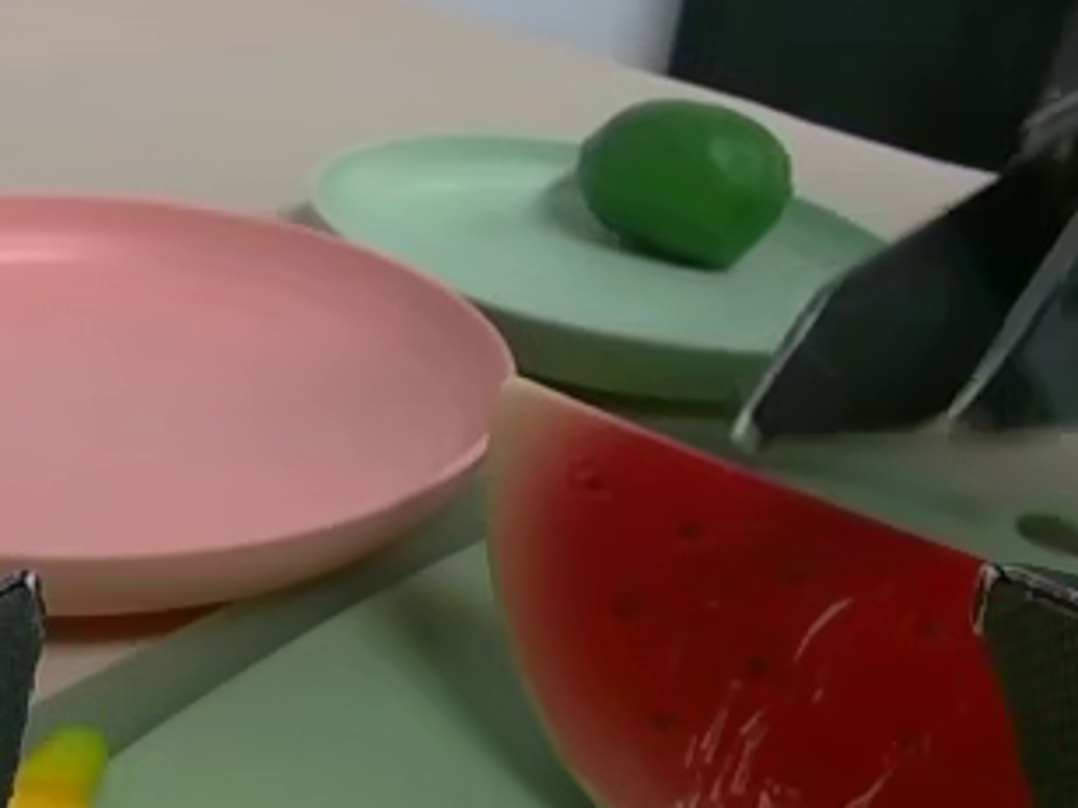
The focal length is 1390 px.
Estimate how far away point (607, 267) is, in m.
0.458
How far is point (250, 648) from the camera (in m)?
0.254
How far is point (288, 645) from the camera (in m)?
0.256
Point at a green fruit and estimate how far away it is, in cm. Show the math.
Pixel: (687, 176)
Edge pixels: (594, 133), (772, 222)
Apparent span = sqrt((772 - 594)^2 + (222 - 133)^2) = 199 px
Actual span ≈ 6.8 cm
Depth = focal length * actual span / apparent span = 1390 * 6.8 / 199 = 47.5 cm
